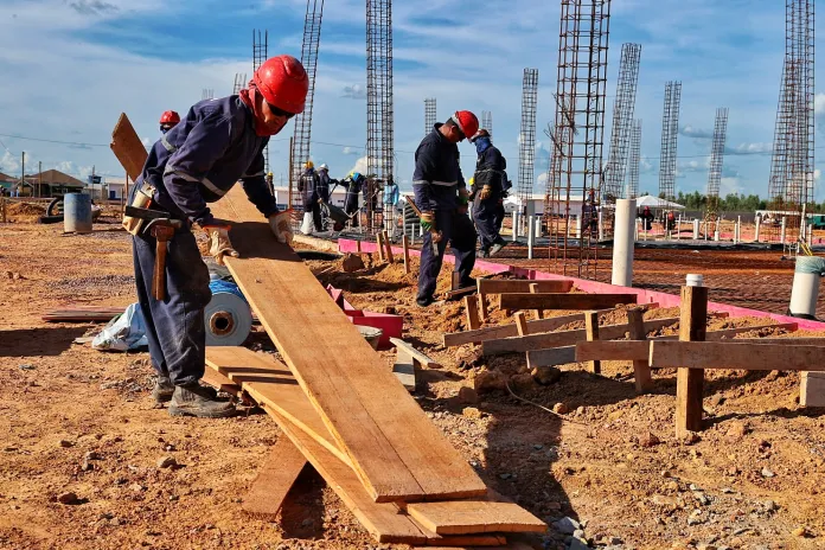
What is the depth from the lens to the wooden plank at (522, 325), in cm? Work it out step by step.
Edge pixels: (518, 311), (523, 336)
Physical size across the line of sight ~ 18.1 cm
Size in pixels = sqrt((523 - 518)**2 + (336 - 311)**2) = 25 px
Focal length ~ 860 px
Depth = focal length * physical size / size in pixels = 860 * 18.1 / 25 = 622.6 cm
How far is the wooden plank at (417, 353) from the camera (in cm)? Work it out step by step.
Edge pixels: (390, 337), (436, 368)
Physical size across the line of sight ~ 37.0 cm
Size in pixels = sqrt((436 - 390)**2 + (368 - 337)**2) = 55 px
Depth = focal length * physical size / size in pixels = 860 * 37.0 / 55 = 578.5 cm
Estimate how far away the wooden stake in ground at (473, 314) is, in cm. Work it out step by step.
Edge pixels: (470, 295), (474, 329)
Physical size across the line of sight ~ 28.9 cm
Size in pixels = sqrt((474 - 470)**2 + (329 - 295)**2) = 34 px
Depth = focal length * physical size / size in pixels = 860 * 28.9 / 34 = 731.0 cm
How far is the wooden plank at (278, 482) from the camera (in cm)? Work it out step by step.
Edge pixels: (294, 445), (255, 515)
Physical size across the line of sight ~ 33.3 cm
Size in pixels = sqrt((294 - 255)**2 + (515 - 445)**2) = 80 px
Depth = focal length * physical size / size in pixels = 860 * 33.3 / 80 = 358.0 cm
